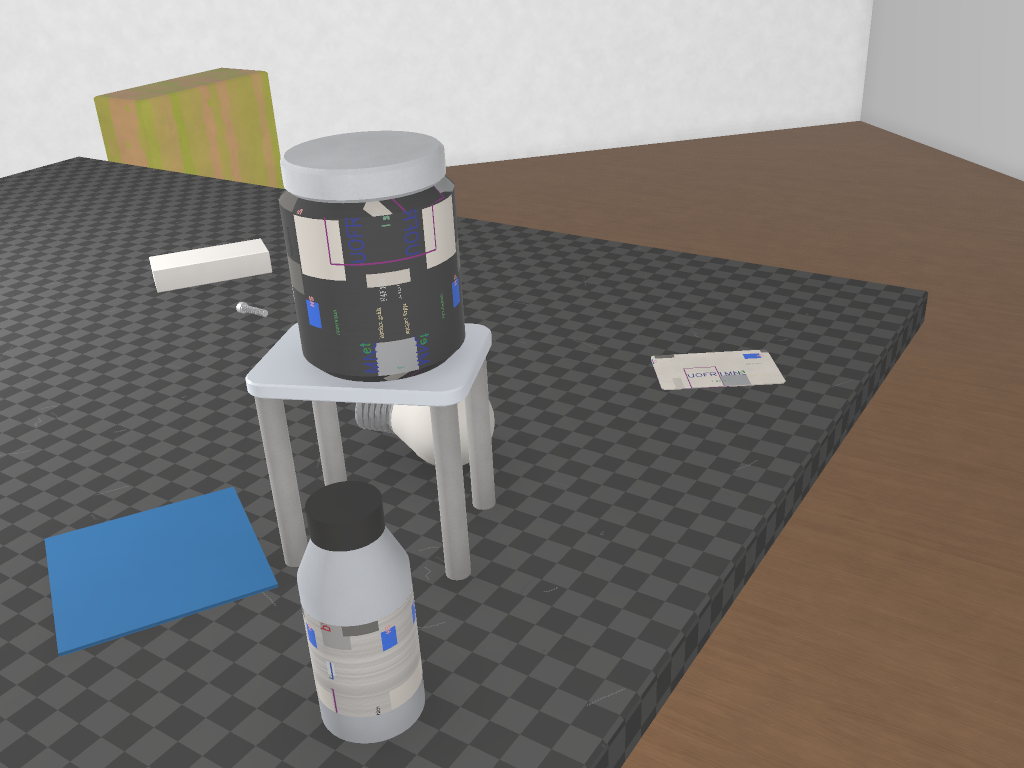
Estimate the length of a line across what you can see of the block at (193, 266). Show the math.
Actual size ≈ 10.3 cm
Edge pixels: (153, 274), (268, 254)
Apparent size = sqrt((268 - 153)^2 + (274 - 254)^2) = 117 px
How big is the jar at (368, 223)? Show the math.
Actual size ≈ 11.9 cm
Edge pixels: (362, 132), (380, 381)
Apparent size = sqrt((380 - 362)^2 + (381 - 132)^2) = 250 px
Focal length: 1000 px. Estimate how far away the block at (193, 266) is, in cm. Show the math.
Depth = focal length * actual size / apparent size = 1000 * 10.3 / 117 = 88.0 cm
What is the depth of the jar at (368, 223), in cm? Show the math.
Depth = focal length * actual size / apparent size = 1000 * 11.9 / 250 = 47.6 cm
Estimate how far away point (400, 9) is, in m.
3.725
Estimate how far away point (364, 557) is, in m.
0.389
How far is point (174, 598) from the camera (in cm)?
51.0
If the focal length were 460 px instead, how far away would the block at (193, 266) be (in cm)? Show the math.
Depth = focal length * actual size / apparent size = 460 * 10.3 / 117 = 40.5 cm
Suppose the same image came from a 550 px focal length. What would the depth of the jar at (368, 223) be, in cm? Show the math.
Depth = focal length * actual size / apparent size = 550 * 11.9 / 250 = 26.2 cm
